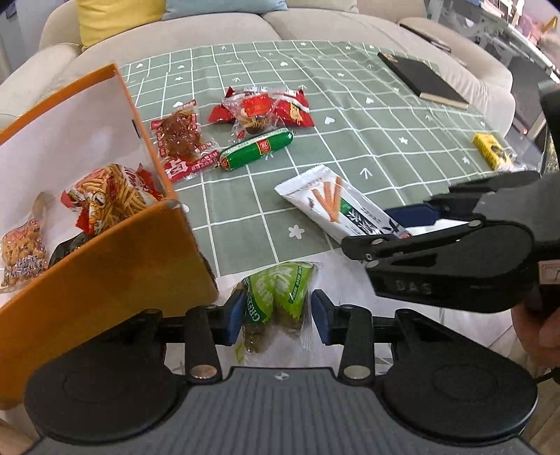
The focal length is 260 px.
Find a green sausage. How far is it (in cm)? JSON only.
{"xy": [257, 148], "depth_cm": 24.9}
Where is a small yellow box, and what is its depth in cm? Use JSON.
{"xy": [489, 151], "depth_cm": 30.4}
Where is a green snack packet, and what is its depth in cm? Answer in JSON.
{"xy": [280, 290], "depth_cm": 13.6}
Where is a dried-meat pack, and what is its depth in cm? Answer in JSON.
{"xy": [180, 138], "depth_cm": 26.6}
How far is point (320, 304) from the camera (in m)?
0.120
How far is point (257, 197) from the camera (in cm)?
24.0
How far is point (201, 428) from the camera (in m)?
0.041
